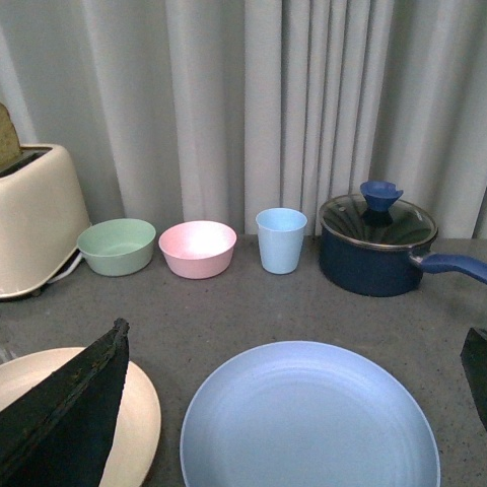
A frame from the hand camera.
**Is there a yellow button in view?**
Nope.

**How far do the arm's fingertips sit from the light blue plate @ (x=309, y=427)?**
~32.4 cm.

